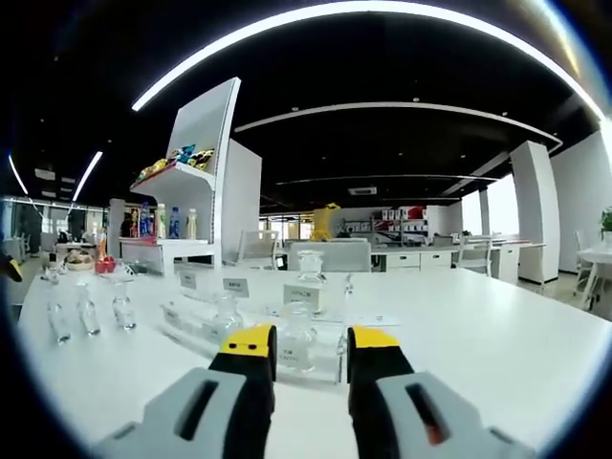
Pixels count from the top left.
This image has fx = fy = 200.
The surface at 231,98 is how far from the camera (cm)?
The depth is 109.0 centimeters.

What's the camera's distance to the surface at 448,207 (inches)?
Its depth is about 189.2 inches.

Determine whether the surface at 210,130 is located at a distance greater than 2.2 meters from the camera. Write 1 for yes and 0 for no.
0

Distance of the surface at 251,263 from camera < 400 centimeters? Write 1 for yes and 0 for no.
1

